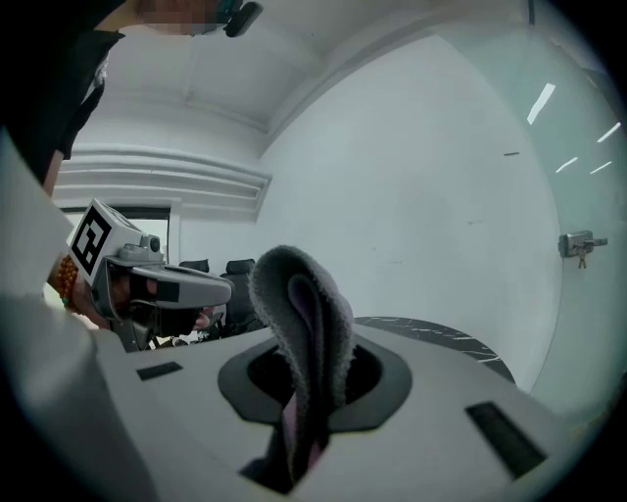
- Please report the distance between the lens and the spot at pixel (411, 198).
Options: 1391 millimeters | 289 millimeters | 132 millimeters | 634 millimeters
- 634 millimeters
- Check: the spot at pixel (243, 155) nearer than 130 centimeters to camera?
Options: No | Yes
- No
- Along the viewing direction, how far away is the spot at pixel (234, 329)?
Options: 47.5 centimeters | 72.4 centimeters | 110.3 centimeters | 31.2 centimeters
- 110.3 centimeters
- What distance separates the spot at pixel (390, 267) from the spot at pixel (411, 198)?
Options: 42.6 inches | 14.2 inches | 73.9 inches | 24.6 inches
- 14.2 inches
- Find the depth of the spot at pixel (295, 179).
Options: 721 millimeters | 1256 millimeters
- 1256 millimeters
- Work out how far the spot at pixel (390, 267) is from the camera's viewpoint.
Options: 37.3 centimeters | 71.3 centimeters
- 71.3 centimeters
